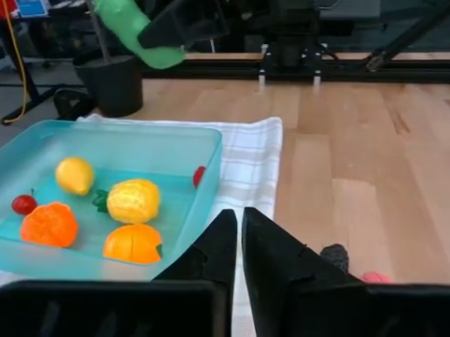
<question>If the arm slides the yellow knobbly fruit near (132,198) to the right in the image, does that move it away from or toward the cherry near (24,203)?</question>
<answer>away from</answer>
<question>From the wrist camera's view, which side of the cherry near (24,203) faces away from the gripper: left or right?</question>
<answer>left</answer>
<question>To close the sideways distance to the lemon, should the arm shift right or left as seen by the wrist camera?</question>
<answer>left</answer>
<question>To tow the lemon toward the nearer side edge of the picture, do you pull it right?</question>
<answer>no</answer>
